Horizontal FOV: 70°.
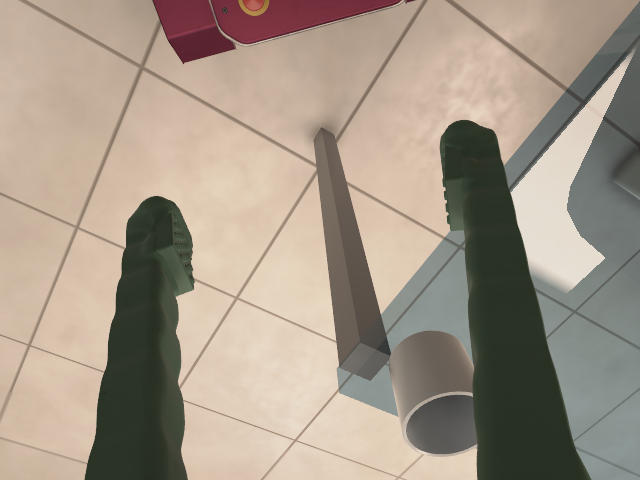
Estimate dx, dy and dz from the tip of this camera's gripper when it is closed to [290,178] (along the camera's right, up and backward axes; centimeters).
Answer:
(-6.9, 13.2, -95.4)

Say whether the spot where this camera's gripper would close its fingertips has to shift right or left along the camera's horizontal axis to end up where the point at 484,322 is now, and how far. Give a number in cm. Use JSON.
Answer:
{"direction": "right", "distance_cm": 3.3}

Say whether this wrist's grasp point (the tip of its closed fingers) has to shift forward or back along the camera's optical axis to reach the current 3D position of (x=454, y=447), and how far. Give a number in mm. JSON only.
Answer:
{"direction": "forward", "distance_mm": 179}

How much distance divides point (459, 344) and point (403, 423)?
8.3 cm

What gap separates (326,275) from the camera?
1.270m

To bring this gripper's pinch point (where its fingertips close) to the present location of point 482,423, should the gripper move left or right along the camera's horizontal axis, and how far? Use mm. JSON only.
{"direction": "right", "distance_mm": 27}

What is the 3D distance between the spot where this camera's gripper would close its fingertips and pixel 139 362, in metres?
0.096

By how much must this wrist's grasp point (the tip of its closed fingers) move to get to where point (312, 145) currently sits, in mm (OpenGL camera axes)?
(-14, 206, -916)

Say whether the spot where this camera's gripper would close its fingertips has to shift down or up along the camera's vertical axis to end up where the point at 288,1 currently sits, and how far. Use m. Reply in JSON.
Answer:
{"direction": "up", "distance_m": 0.348}

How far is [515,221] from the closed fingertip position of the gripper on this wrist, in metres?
0.083

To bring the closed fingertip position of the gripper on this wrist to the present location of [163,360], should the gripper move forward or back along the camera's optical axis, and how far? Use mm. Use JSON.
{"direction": "back", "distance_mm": 75}

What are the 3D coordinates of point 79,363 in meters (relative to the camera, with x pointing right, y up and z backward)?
(-0.728, -0.374, -1.384)

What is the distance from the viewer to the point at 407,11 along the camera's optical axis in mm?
958

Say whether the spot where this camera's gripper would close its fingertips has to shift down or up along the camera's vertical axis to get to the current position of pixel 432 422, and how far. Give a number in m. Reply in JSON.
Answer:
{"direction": "down", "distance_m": 0.168}

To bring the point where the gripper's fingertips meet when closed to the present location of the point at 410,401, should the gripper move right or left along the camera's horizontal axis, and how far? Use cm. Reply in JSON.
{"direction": "right", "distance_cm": 6.9}

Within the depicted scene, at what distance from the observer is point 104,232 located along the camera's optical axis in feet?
3.853

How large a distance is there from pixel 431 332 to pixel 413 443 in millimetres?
85

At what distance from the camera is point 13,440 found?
5.032 ft

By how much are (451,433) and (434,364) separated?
0.218 feet

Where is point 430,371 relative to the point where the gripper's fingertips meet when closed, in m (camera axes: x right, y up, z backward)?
(0.085, -0.116, -0.164)
